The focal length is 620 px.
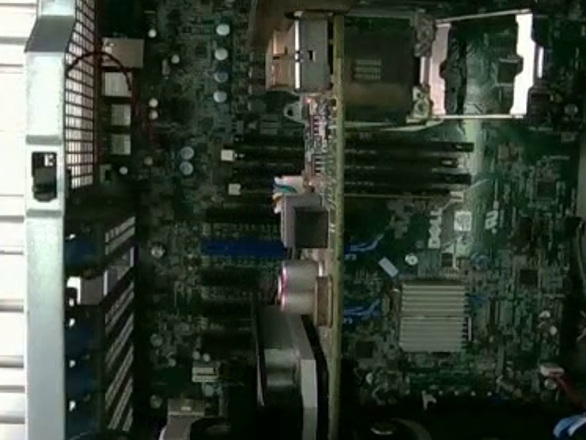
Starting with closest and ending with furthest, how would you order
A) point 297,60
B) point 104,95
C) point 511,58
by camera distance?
point 297,60 → point 104,95 → point 511,58

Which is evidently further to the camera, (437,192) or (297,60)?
(437,192)

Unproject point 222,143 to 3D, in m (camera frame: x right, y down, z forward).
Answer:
(-0.045, -0.049, 0.391)

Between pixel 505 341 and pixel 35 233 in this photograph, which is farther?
pixel 505 341

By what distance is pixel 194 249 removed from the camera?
1.308ft

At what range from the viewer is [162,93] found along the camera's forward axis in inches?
15.15

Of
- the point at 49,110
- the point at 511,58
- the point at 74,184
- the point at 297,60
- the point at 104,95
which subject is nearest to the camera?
the point at 297,60

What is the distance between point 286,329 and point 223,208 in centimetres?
25.8

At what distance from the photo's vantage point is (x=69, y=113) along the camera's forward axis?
298mm

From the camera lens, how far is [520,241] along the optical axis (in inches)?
16.32

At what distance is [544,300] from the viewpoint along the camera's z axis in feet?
1.380

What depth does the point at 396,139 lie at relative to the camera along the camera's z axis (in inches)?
15.71

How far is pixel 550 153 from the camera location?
0.410m

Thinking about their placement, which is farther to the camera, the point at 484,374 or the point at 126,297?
the point at 484,374

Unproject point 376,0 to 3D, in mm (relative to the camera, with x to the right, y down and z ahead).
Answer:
(52, -138, 389)

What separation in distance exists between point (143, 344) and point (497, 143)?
264mm

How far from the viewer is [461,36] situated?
1.302 ft

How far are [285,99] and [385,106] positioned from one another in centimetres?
6.4

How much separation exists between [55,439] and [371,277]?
22.3 cm

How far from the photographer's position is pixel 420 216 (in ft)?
1.336

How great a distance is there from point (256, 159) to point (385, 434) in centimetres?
29.1

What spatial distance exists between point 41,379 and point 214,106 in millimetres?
203

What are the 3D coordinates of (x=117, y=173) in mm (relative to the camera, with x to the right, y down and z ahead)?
(-110, -29, 378)
